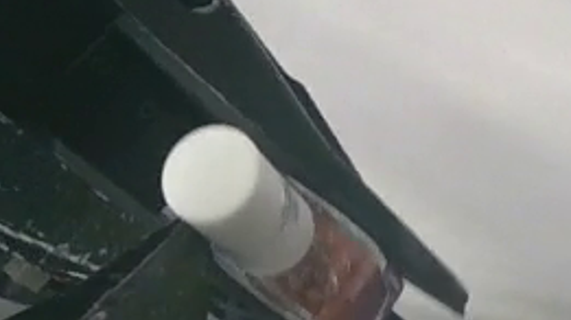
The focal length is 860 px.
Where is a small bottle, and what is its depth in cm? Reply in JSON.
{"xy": [278, 237], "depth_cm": 14.4}
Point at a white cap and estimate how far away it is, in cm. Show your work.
Pixel: (219, 183)
Edge pixels: (204, 236), (272, 168)
Size in the image = sqrt((272 - 204)^2 + (236 - 168)^2) = 96 px
Physical size: about 1.5 cm
Depth = focal length * physical size / size in the image = 860 * 1.5 / 96 = 13.4 cm
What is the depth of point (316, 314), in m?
0.158
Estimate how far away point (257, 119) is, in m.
0.162
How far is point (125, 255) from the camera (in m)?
0.117
